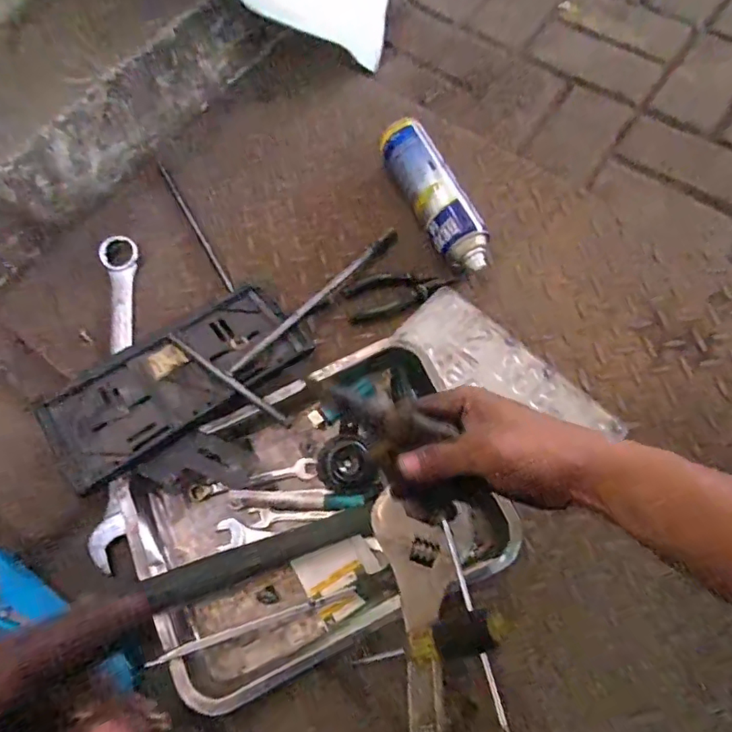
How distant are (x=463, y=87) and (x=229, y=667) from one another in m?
0.85

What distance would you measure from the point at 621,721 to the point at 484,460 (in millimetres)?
377

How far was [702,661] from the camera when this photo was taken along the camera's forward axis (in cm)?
49.9

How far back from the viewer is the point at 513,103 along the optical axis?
81.4 cm

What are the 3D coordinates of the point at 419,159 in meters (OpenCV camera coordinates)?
(0.067, -0.257, 0.653)

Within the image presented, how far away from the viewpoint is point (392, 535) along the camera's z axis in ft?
1.67

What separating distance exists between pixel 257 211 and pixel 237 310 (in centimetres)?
16.3

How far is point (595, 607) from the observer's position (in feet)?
1.72

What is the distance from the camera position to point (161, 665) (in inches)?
18.72

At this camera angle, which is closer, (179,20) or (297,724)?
(297,724)

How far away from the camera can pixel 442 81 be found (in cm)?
82.8

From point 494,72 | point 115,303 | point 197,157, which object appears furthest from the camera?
point 494,72

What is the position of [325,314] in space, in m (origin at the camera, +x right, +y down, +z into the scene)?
(-0.050, -0.063, 0.647)

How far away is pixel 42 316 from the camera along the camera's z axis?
67.3cm

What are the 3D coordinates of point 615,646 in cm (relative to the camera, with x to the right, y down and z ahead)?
(24.6, 27.7, 51.6)

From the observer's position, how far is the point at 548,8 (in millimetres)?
880

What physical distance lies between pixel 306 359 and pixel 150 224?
297mm

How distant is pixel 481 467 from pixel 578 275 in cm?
45.0

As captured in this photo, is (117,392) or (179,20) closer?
(117,392)

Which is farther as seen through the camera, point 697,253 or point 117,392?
point 697,253

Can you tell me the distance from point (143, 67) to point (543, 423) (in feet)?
2.18

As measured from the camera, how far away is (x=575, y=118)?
0.79 m

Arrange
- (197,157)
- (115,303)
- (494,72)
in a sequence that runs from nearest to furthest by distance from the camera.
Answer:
(115,303) → (197,157) → (494,72)
